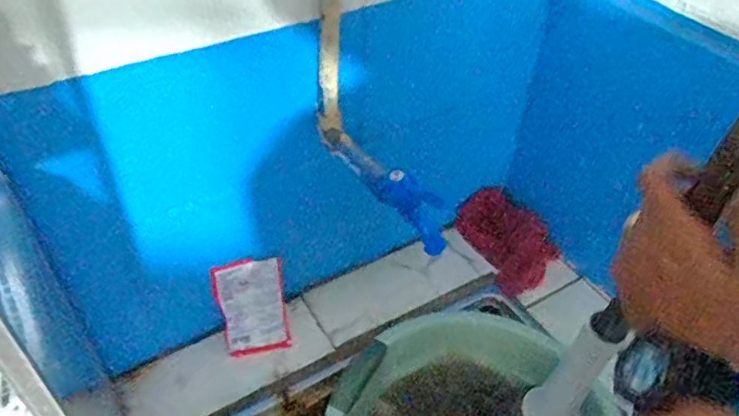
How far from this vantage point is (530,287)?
0.927 m

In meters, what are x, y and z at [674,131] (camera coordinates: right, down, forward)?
(0.381, -0.096, 0.723)

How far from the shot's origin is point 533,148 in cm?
86.8

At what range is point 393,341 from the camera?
0.777m

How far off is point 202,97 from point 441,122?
0.376 meters

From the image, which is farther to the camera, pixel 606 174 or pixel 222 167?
pixel 606 174

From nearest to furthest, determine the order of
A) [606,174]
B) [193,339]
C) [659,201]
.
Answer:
[659,201] → [193,339] → [606,174]

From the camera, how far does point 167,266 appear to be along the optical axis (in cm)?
67.4

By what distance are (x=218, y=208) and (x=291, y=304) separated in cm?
20.5

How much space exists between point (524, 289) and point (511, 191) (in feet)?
0.518

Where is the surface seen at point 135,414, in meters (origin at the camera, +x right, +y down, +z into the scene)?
(-0.288, 0.254, 0.716)

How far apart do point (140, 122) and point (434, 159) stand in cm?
45.5

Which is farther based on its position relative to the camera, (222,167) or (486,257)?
(486,257)

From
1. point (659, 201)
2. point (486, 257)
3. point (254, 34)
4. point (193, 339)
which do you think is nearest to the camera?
point (659, 201)

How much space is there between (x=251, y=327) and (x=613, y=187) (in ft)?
1.784

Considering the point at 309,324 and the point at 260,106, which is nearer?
the point at 260,106

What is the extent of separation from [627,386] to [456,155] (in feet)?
1.790

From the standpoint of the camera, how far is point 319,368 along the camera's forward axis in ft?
2.512

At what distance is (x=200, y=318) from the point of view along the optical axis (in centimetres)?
74.0

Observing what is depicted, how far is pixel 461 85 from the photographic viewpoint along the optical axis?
0.825 m

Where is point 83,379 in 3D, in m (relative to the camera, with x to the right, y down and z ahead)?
(-0.305, 0.183, 0.622)

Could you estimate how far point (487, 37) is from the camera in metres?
0.779

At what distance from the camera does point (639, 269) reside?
39.7 centimetres
